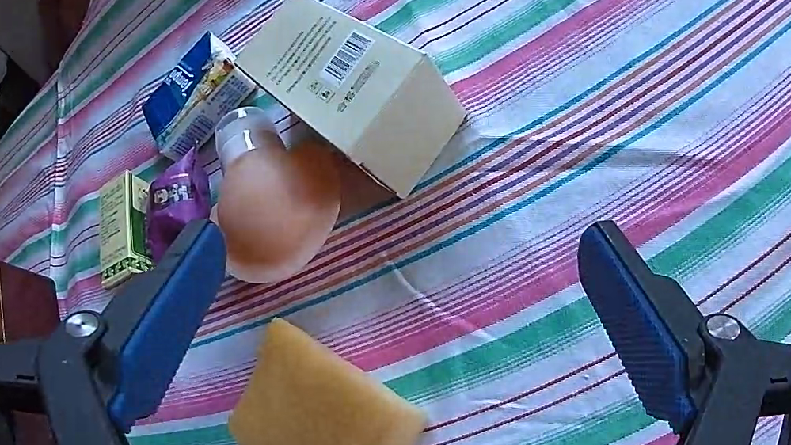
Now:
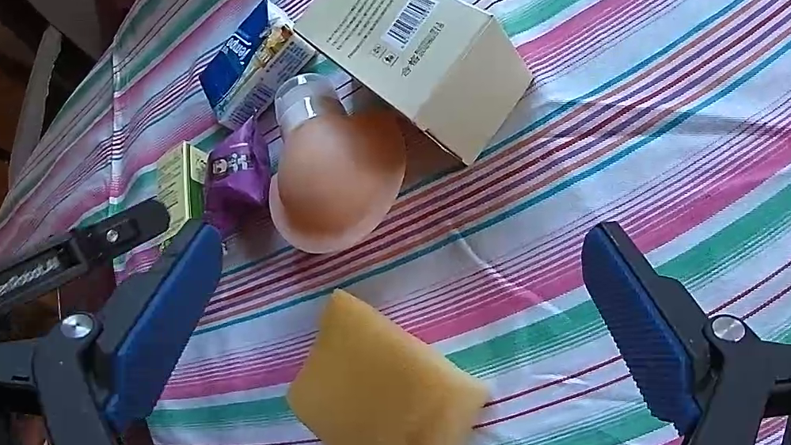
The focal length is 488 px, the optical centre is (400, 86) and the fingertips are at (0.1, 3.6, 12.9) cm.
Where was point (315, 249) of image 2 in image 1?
[254, 279]
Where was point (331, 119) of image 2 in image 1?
[269, 153]
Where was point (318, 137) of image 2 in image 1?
[257, 169]
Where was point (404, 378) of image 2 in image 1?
[346, 404]
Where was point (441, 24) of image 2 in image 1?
[376, 62]
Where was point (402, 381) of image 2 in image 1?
[345, 407]
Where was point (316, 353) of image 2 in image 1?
[257, 381]
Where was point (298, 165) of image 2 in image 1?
[237, 197]
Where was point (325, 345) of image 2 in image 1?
[265, 372]
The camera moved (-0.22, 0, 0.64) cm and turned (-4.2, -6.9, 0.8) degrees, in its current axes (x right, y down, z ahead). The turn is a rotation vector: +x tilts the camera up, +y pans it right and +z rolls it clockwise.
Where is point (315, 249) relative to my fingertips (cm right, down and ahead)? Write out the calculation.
Match in image 1: (254, 279)
Lens distortion: too large to triangulate
Depth ≈ 20.0 cm
Right of the camera ≈ -3.7 cm
Down from the camera ≈ 7.1 cm
Offset = (right, down, depth) - fingertips = (-3.7, 7.1, 20.0) - (0.1, 3.6, 12.9) = (-3.8, 3.5, 7.1) cm
Would the fingertips close on that exact spot? no
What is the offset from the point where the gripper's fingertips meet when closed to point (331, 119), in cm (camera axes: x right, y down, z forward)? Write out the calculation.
Match in image 1: (269, 153)
Lens distortion: small
Corrected for the turn = (269, 153) rotated by (4.2, 6.9, -0.8) degrees = (332, 117)
Disparity in y = 117 - 119 = -2 px, too small to triangulate
Depth ≈ 21.9 cm
Right of the camera = (x - centre x) × depth / focal length = (331 - 400) × 21.9 / 488 = -3.1 cm
Down from the camera = (y - centre y) × depth / focal length = (119 - 86) × 21.9 / 488 = 1.5 cm
Offset = (right, down, depth) - fingertips = (-3.1, 1.5, 21.9) - (0.1, 3.6, 12.9) = (-3.2, -2.1, 9.0) cm
Would the fingertips close on that exact spot? no
